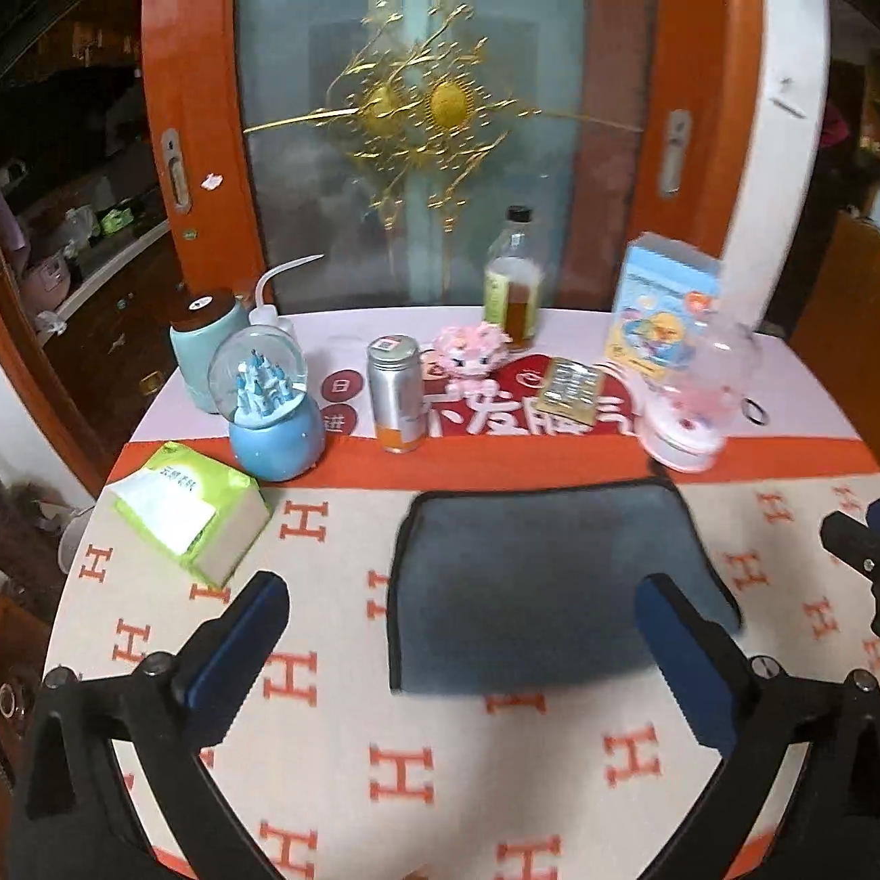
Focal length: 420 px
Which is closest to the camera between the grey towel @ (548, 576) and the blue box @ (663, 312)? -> The grey towel.
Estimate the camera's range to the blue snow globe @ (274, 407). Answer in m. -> Roughly 0.365 metres from the viewpoint.
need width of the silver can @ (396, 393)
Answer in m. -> Around 0.051 metres, I'd say.
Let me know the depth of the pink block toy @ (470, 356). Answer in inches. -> Its depth is about 18.0 inches.
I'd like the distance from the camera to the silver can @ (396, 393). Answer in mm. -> It's about 379 millimetres away.
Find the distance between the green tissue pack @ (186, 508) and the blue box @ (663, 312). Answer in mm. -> Best guess: 569 millimetres.
